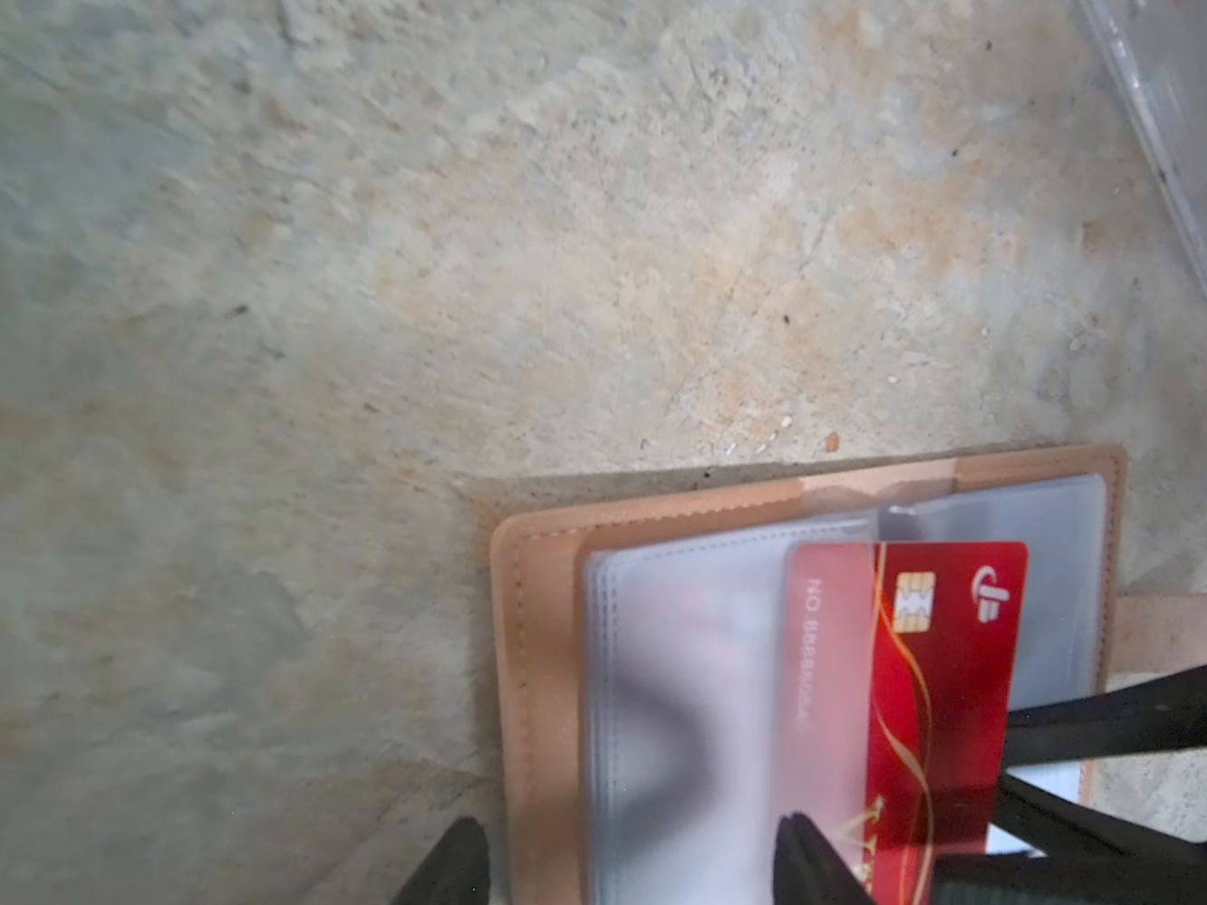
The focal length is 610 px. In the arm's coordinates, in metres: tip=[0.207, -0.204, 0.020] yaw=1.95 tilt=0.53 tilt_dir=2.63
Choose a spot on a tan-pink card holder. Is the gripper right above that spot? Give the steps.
Tan-pink card holder: at (544, 675)
Spot straight below the gripper: (589, 796)
Error right in the picture ≈ -0.007 m
Error up in the picture ≈ 0.022 m
Picture right, in the arm's axes = (cos(yaw), sin(yaw)) = (cos(1.95), sin(1.95)) = (-0.370, 0.929)
Picture up, in the arm's axes = (-sin(yaw), cos(yaw)) = (-0.929, -0.370)
Move = error right * picture right + error up * picture up = -0.007 * (-0.370, 0.929) + 0.022 * (-0.929, -0.370) = (-0.018, -0.015) m
Target = tip + move = (0.207, -0.204) + (-0.018, -0.015) = (0.189, -0.219) m
Distance to move = sqrt((-0.018)^2 + (-0.015)^2) = 0.023 m
Lined up (within 0.02 m)? 0.023 >= 0.02, so no
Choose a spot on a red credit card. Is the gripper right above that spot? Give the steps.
Red credit card: at (949, 675)
Spot straight below the gripper: (589, 796)
Error right in the picture ≈ 0.081 m
Error up in the picture ≈ 0.010 m
Picture right, in the arm's axes = (cos(yaw), sin(yaw)) = (cos(1.95), sin(1.95)) = (-0.370, 0.929)
Picture up, in the arm's axes = (-sin(yaw), cos(yaw)) = (-0.929, -0.370)
Move = error right * picture right + error up * picture up = 0.081 * (-0.370, 0.929) + 0.010 * (-0.929, -0.370) = (-0.039, 0.072) m
Target = tip + move = (0.207, -0.204) + (-0.039, 0.072) = (0.168, -0.132) m
Distance to move = sqrt((-0.039)^2 + 0.072^2) = 0.082 m
Lined up (within 0.02 m)? 0.082 >= 0.02, so no
